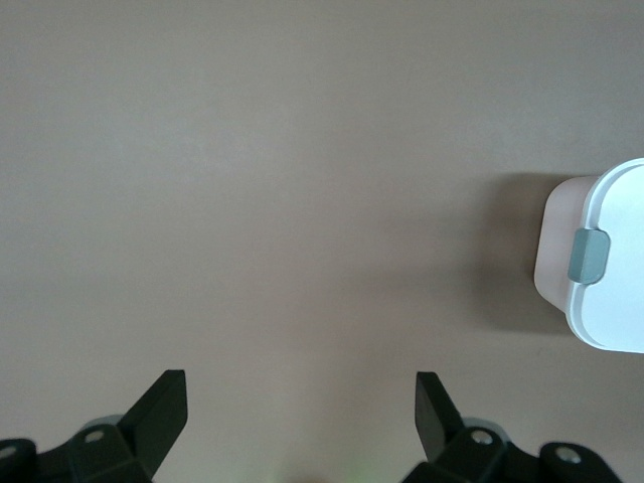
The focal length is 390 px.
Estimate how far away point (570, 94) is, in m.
0.576
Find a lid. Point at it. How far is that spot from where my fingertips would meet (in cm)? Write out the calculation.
Where the fingertips would meet: pixel (300, 393), depth ≈ 16.4 cm
Lid: pixel (605, 312), depth ≈ 47.4 cm
Ahead = object depth - fingertip depth = 47.4 - 16.4 = 31.0 cm
Right of the fingertips ≈ 35.4 cm
Down from the fingertips ≈ 2.0 cm
Distance = sqrt(ahead^2 + right^2 + down^2) = sqrt(31.0^2 + 35.4^2 + 2.0^2) = 47.1 cm
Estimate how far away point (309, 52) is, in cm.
56.5
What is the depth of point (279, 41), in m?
0.562
